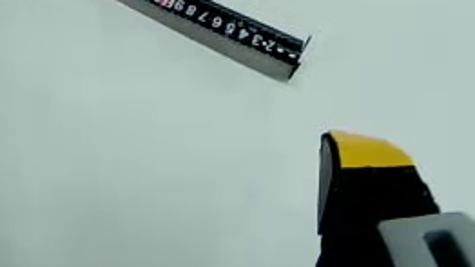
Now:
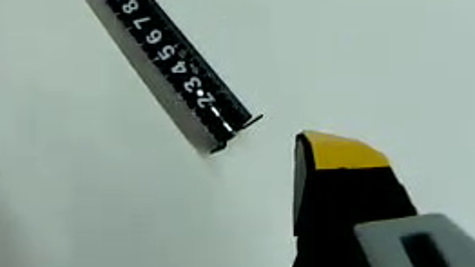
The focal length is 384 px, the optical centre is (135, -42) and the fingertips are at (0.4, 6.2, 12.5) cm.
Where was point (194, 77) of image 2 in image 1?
[256, 35]
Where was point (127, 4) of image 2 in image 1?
[188, 9]
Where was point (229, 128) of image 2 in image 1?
[293, 55]
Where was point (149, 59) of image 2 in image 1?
[223, 37]
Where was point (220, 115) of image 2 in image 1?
[284, 50]
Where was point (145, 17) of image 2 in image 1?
[205, 12]
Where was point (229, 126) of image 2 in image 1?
[293, 54]
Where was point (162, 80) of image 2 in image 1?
[238, 47]
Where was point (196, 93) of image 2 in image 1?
[262, 44]
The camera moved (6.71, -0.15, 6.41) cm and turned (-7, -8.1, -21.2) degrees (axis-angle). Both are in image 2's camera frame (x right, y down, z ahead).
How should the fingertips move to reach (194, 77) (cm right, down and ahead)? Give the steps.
Match in image 1: (256, 35)
Lens distortion: small
Corrected for the turn = (256, 35) rotated by (7, 8.1, 21.2) degrees = (285, 40)
Disparity in x = 285 - 194 = 91 px
Pixels from centre = 285 - 135 = 150 px
Depth = (focal length * move right - pixels from centre * move ahead) / disparity = (384 * 6.71 - 150 * 6.41) / 91 = (2576.64 - 961.5) / 91 = 1615.14 / 91 = 17.7 cm
Right of the camera: about 2.9 cm
Down from the camera: about 5.7 cm
From the fingertips = (right, down, depth) - fingertips = (2.9, 5.7, 17.7) - (0.4, 6.2, 12.5) = (2.5, -0.5, 5.2) cm
Between the fingers? no
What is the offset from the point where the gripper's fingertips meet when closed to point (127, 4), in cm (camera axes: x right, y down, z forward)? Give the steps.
Match in image 1: (188, 9)
Lens distortion: small
Corrected for the turn = (188, 9) rotated by (7, 8.1, 21.2) degrees = (229, -11)
Disparity in x = 229 - 127 = 102 px
Pixels from centre = 229 - 135 = 94 px
Depth = (focal length * move right - pixels from centre * move ahead) / disparity = (384 * 6.71 - 94 * 6.41) / 102 = (2576.64 - 602.54) / 102 = 1974.1 / 102 = 19.4 cm
Right of the camera = (x - centre x) * depth / focal length = (127 - 135) * 19.4 / 384 = -0.4 cm
Down from the camera = (y - centre y) * depth / focal length = (4 - (-42)) * 19.4 / 384 = 2.3 cm
From the fingertips = (right, down, depth) - fingertips = (-0.4, 2.3, 19.4) - (0.4, 6.2, 12.5) = (-0.8, -3.9, 6.9) cm
Between the fingers? no
